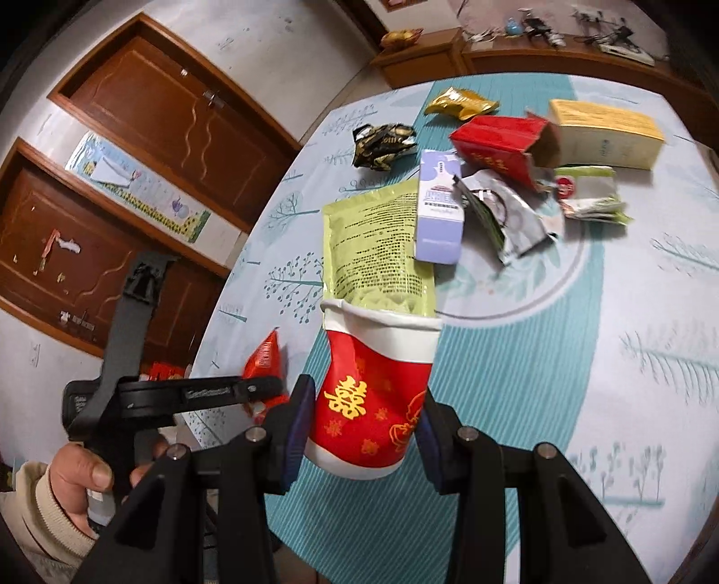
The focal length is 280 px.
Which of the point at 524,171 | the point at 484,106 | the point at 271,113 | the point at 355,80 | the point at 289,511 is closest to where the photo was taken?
the point at 524,171

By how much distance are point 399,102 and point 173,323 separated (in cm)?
196.9

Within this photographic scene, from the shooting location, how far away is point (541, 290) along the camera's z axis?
0.163 metres

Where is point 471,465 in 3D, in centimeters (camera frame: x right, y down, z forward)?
(3.0, 4.3, 6.2)

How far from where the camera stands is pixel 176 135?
4.352 ft

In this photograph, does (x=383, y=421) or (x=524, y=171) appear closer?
(x=383, y=421)

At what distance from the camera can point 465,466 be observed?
0.065m

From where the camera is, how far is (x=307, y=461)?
0.211 metres

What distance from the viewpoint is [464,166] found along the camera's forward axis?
203mm

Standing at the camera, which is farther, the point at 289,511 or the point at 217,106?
the point at 217,106

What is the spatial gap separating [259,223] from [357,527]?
1.423 ft

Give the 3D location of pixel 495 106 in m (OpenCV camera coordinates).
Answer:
(0.162, -0.242, 0.232)

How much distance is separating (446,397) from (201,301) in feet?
6.705

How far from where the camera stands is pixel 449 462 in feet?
0.220

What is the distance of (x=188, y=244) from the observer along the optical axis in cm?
151.9

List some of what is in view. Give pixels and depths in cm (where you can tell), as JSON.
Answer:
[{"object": "gold wrapper", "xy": [461, 103], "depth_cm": 23.7}, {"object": "yellow-green pouch", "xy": [378, 243], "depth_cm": 22.6}, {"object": "silver wrapper", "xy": [508, 216], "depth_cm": 17.4}, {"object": "yellow box", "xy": [607, 133]}, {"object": "red box", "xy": [499, 144], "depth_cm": 15.9}, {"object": "red packet", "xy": [265, 360], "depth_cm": 21.6}]

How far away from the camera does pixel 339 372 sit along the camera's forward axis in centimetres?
10.3

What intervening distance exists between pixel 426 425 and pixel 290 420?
46mm
